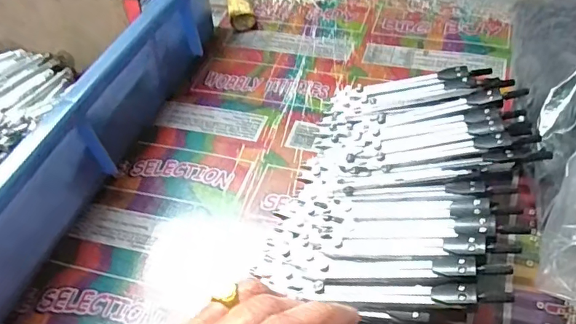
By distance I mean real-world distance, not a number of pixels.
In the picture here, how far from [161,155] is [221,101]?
0.07m

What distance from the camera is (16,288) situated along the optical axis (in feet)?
1.01

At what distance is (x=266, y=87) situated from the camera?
43.3 centimetres

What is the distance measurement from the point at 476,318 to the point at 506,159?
100 millimetres

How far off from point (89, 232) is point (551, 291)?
0.30 metres

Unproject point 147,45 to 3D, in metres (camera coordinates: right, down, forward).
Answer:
(-0.105, -0.087, 0.386)

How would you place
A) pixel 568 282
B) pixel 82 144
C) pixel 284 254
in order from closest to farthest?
pixel 568 282 → pixel 284 254 → pixel 82 144

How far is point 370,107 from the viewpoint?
0.37 meters

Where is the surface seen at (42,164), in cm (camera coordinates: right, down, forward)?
(-14.4, 0.2, 30.2)

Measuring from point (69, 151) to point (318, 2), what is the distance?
0.984 feet

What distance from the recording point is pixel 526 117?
12.27 inches

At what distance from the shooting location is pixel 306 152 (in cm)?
37.4

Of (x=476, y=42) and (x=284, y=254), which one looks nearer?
(x=284, y=254)

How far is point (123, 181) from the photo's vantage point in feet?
1.24

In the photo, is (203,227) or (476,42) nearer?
(203,227)

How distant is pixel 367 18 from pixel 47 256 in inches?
13.82

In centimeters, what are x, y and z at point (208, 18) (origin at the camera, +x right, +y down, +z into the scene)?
(-7.3, -13.5, 47.6)

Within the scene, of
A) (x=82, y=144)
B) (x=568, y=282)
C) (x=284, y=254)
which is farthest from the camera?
(x=82, y=144)

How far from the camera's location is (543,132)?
0.30 meters

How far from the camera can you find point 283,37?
0.48 m

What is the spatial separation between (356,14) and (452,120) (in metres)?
0.20

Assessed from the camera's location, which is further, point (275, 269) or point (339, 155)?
point (339, 155)

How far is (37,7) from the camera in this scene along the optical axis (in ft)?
1.40
